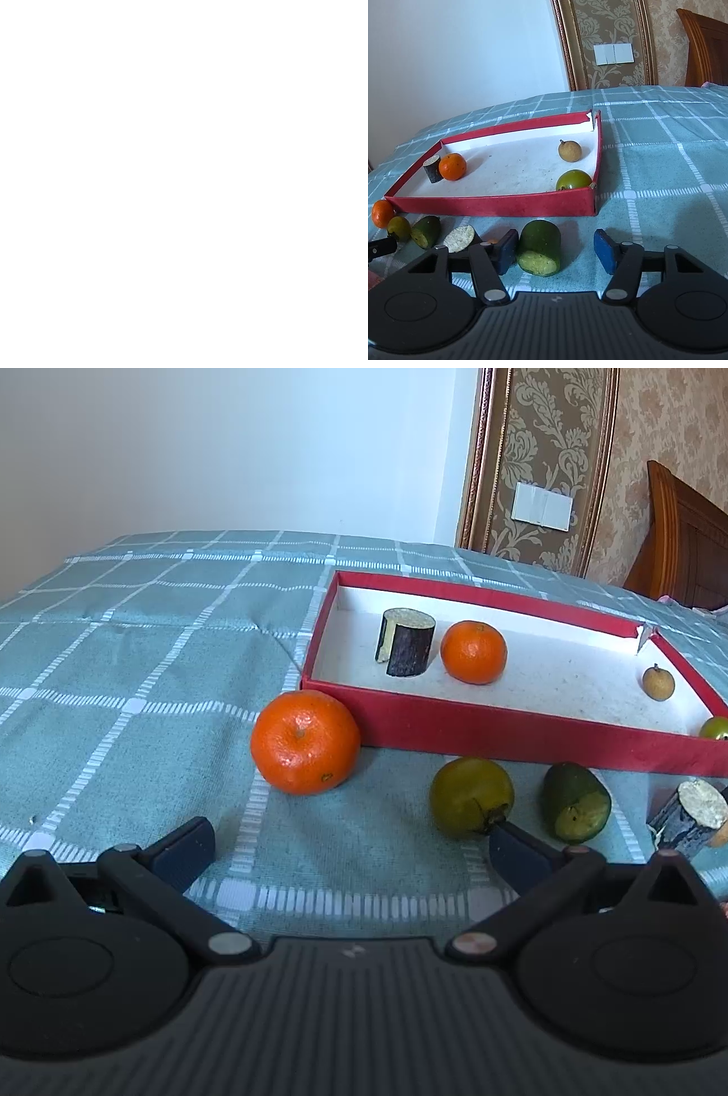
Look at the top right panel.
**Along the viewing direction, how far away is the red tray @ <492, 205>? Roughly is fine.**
I'd say 20 cm.

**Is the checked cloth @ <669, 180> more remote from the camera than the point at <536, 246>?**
yes

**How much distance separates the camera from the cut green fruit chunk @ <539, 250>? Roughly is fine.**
Approximately 14 cm.

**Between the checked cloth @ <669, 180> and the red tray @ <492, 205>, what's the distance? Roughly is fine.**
Roughly 19 cm in a straight line.

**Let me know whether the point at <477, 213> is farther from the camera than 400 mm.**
no

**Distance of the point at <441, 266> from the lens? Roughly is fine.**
7 cm.

